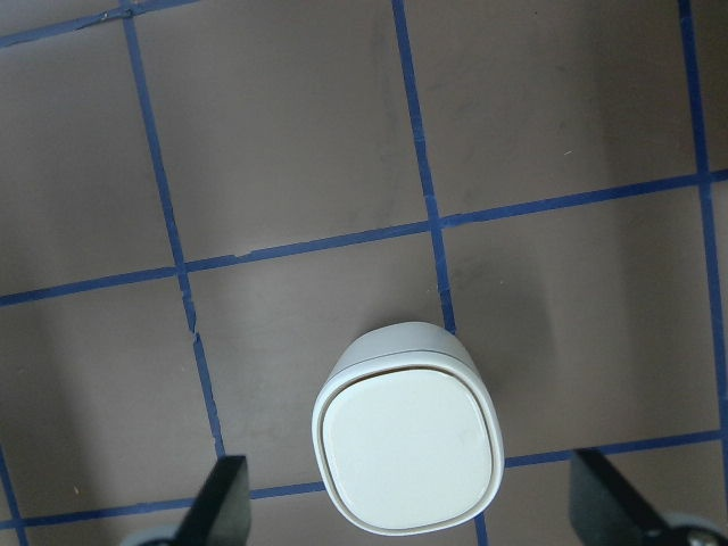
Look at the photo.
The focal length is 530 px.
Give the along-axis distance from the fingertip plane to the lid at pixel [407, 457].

19.7 cm

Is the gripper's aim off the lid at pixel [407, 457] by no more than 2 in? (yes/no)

no

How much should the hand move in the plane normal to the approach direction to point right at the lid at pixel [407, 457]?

1.6 cm right, then 8.8 cm down

